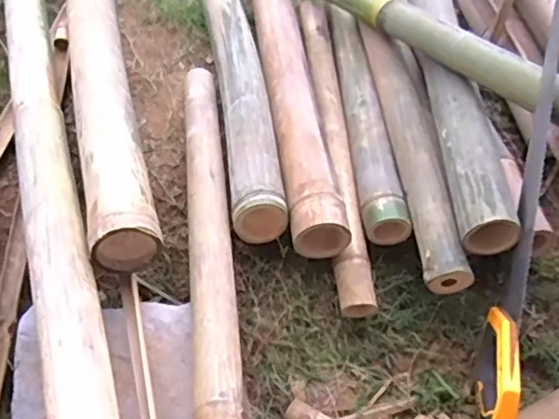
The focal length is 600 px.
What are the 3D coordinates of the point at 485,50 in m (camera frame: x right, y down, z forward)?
(0.270, -0.208, 0.796)

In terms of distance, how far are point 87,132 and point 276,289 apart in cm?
31.9

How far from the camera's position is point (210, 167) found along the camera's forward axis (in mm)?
793

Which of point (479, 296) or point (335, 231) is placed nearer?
point (335, 231)

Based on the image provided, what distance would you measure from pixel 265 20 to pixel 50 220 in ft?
1.818

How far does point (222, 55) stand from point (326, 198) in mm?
350

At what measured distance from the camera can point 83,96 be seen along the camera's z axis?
80.5 cm

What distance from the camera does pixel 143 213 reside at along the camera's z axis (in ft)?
2.156

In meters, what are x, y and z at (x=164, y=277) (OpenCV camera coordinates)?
(-0.154, 0.091, 0.791)

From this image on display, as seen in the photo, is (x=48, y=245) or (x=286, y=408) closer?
(x=48, y=245)

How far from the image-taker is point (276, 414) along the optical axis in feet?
2.377

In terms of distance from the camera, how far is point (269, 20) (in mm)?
1034

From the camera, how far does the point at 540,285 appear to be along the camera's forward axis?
0.840 m

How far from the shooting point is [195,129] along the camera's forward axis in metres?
0.855

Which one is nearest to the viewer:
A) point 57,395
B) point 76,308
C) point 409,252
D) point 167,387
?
point 57,395

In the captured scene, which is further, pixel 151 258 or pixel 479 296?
pixel 479 296

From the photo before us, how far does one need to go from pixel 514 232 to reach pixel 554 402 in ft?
0.722

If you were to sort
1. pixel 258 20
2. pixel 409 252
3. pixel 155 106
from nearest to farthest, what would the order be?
pixel 409 252
pixel 155 106
pixel 258 20

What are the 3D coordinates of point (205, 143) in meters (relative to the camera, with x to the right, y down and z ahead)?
(-0.102, -0.091, 0.827)

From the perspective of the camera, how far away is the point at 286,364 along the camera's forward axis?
757 millimetres

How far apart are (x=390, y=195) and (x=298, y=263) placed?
0.497 feet

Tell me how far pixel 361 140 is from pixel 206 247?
0.299 metres

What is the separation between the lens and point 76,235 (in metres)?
0.668
